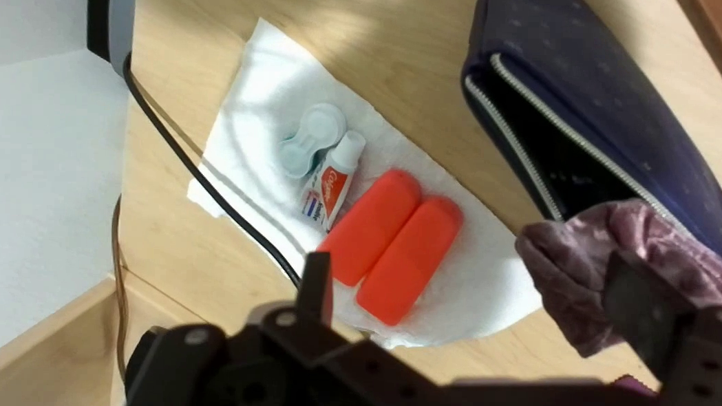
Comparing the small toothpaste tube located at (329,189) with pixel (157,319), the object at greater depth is pixel (157,319).
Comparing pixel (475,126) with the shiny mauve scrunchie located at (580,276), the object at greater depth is pixel (475,126).
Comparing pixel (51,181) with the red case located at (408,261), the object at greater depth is pixel (51,181).
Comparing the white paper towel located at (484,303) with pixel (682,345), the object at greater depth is the white paper towel located at (484,303).
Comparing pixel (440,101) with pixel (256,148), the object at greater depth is pixel (256,148).
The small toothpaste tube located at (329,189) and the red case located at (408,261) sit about 8cm from each other.
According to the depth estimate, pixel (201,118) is 41cm from the camera.
